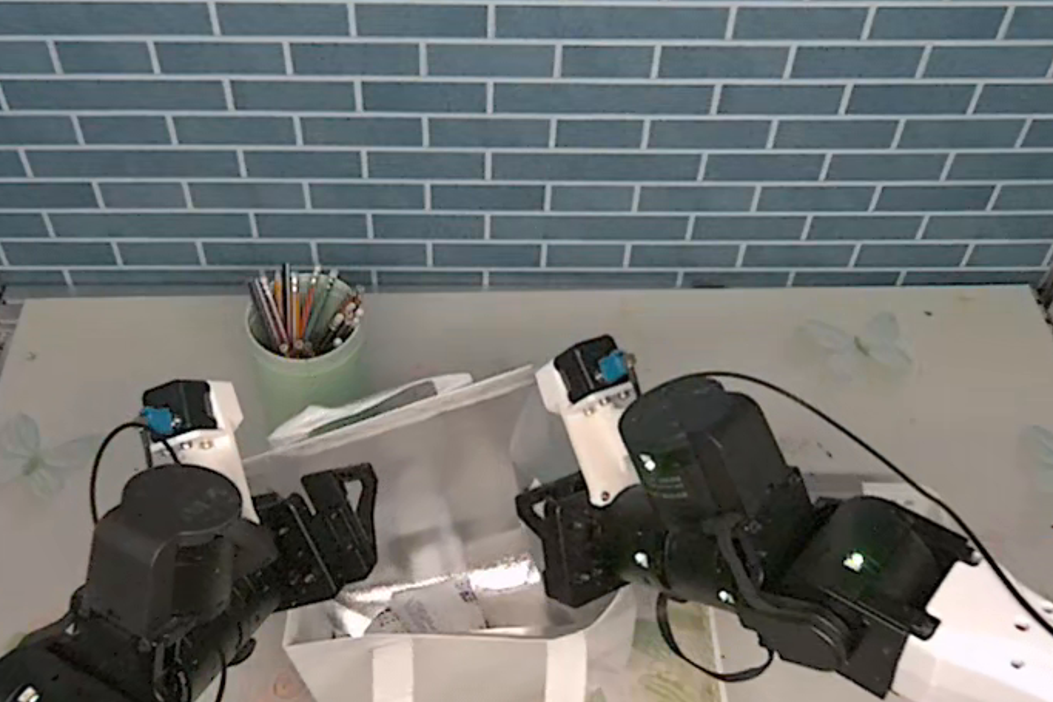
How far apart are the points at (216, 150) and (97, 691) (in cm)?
72.0
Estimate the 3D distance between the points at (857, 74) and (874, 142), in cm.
8.7
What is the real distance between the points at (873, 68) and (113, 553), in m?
0.85
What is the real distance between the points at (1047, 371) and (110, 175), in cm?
99.5
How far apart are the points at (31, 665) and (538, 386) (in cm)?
31.6
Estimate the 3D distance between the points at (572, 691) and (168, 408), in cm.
30.0
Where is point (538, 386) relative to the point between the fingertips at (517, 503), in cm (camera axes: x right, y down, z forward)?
1.1, -7.7, -6.9
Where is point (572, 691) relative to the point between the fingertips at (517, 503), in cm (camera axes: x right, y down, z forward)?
3.3, 11.3, -4.4
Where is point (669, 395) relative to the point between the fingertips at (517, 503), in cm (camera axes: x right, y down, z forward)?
7.2, -7.2, -16.9
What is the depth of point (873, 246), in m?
1.23
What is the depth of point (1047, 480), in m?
1.10
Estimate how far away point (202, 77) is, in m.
1.07
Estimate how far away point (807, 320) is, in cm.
123.3
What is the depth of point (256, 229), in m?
1.21
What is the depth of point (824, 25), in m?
1.03
